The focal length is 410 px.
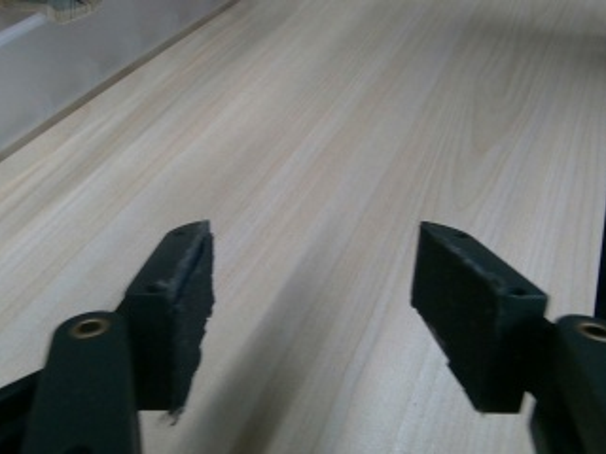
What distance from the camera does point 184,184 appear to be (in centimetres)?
17.2

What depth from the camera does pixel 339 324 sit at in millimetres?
156

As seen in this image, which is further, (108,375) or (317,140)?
(317,140)

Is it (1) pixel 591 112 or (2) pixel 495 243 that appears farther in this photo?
(1) pixel 591 112

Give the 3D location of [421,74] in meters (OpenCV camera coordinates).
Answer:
(0.069, -0.089, 0.244)

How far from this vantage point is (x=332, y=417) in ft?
0.456

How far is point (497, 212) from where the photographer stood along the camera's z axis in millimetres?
202

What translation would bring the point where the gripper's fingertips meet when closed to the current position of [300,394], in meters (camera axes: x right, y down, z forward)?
(-0.004, 0.050, 0.026)

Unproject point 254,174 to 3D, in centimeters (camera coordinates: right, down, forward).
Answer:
(-2.2, -2.3, 18.2)

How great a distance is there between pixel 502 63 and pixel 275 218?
194mm

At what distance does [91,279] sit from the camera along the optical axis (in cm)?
14.3

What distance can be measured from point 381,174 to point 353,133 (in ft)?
0.089

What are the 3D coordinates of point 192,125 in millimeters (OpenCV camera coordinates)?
(-52, -47, 188)

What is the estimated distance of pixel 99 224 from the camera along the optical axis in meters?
0.155

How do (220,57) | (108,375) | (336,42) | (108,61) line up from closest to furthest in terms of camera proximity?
(108,375), (108,61), (220,57), (336,42)

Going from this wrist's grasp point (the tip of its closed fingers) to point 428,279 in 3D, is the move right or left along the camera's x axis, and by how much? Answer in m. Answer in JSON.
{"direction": "right", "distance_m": 0.026}

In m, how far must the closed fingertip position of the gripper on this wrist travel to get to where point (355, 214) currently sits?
0.073

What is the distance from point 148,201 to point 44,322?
58 millimetres

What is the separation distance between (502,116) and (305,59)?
11.6 centimetres

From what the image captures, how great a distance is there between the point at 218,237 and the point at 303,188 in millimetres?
45

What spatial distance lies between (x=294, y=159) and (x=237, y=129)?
31 mm

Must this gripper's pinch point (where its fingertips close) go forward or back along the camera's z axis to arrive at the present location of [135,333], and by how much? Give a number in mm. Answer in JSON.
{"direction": "back", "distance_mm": 45}

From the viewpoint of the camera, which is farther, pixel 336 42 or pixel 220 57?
pixel 336 42

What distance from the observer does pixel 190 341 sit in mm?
78

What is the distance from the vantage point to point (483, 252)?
8.6 centimetres

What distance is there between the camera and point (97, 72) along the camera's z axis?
0.183 metres

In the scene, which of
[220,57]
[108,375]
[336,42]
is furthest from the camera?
[336,42]
